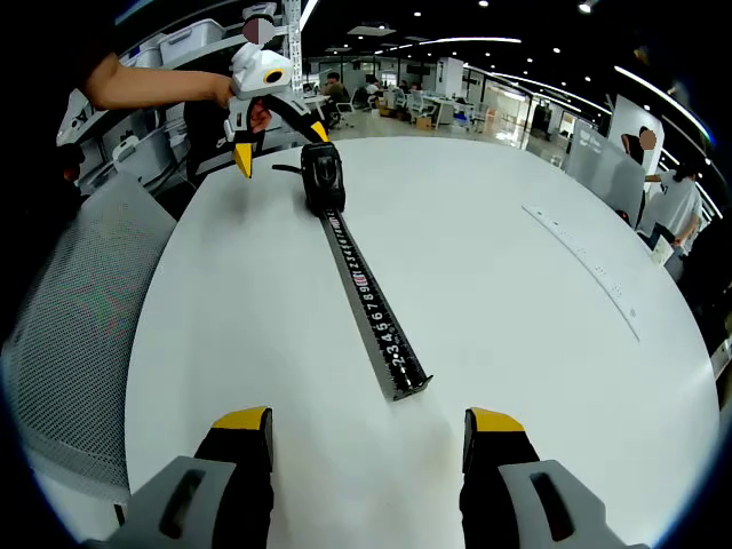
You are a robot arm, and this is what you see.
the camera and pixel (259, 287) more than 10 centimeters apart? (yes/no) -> yes
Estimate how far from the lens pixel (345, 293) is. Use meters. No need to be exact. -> 0.21
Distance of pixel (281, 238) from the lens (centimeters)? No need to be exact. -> 26
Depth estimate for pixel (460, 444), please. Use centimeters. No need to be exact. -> 13
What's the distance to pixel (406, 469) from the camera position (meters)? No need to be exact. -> 0.12
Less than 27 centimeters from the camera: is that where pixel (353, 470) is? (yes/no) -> yes
